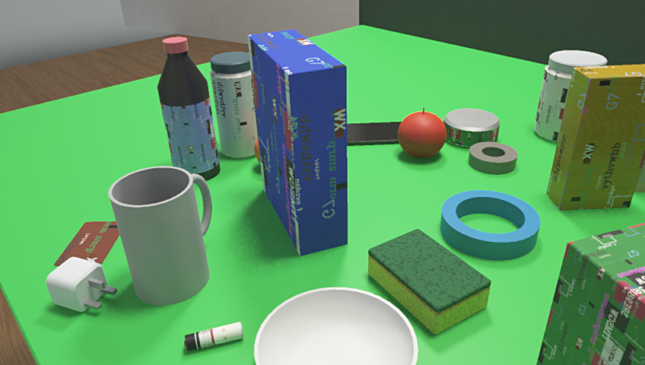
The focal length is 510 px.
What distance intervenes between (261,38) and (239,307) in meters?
0.294

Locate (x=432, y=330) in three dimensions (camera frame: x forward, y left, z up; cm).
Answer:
(46.1, -9.9, -13.3)

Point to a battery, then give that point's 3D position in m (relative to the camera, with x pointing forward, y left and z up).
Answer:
(213,336), at (0.452, 0.096, -0.136)

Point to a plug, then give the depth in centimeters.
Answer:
[78,284], 48.6 centimeters

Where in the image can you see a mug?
[163, 232]

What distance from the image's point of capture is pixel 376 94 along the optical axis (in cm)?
100.0

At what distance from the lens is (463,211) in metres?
0.620

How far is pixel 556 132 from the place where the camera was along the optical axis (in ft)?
2.553

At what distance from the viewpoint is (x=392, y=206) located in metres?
0.649

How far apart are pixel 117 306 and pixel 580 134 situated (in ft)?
1.733

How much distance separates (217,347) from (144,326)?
0.257 feet

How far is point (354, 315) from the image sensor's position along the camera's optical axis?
46.7 centimetres

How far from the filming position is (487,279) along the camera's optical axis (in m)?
0.476

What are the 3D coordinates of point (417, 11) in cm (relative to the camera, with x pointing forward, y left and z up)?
(134.0, -24.7, 44.6)

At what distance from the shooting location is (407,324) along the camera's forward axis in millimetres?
429

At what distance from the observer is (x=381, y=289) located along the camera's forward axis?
0.516 m

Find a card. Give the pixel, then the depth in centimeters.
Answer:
(91,242), 60.0 centimeters

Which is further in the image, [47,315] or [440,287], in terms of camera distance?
[47,315]

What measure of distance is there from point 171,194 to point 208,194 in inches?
1.68

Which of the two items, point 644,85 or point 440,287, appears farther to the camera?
point 644,85
